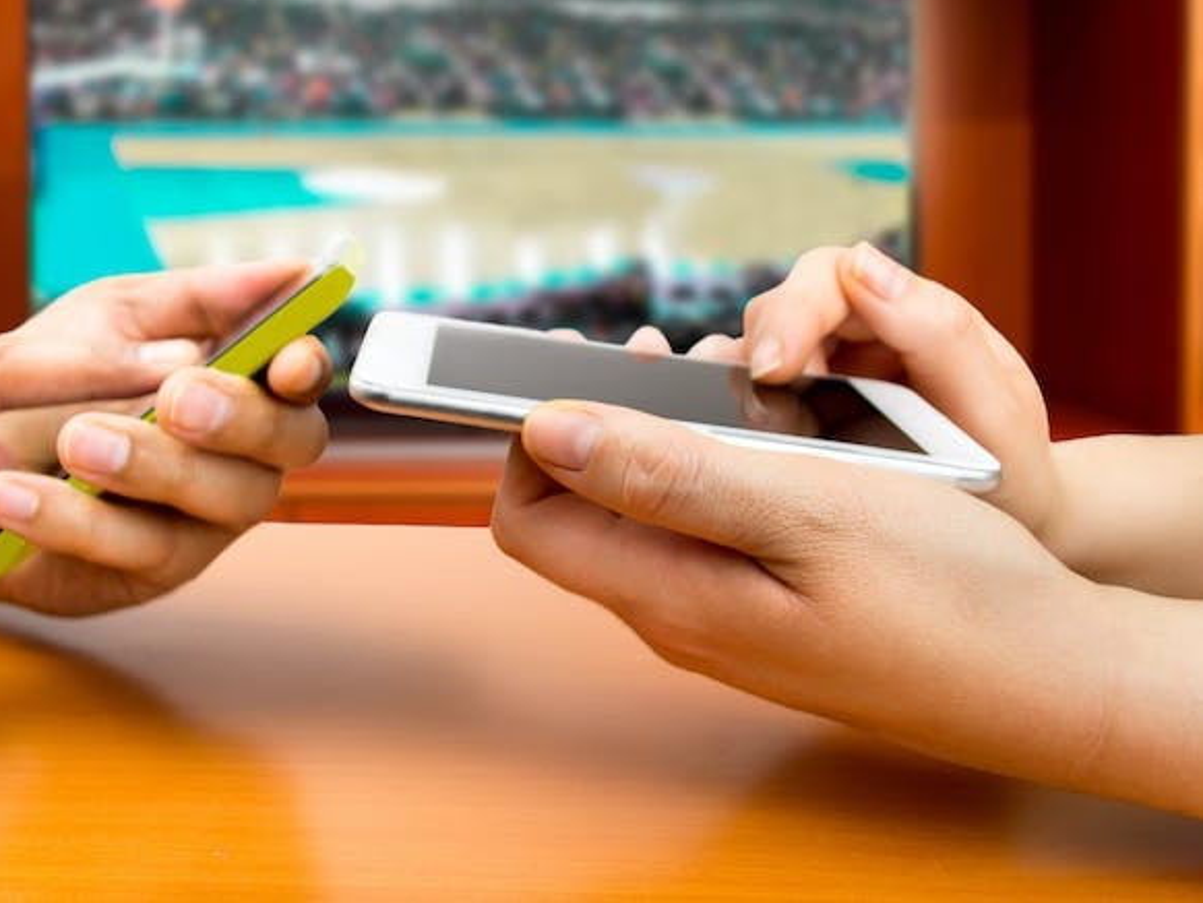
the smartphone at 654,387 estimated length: 14.7 cm.
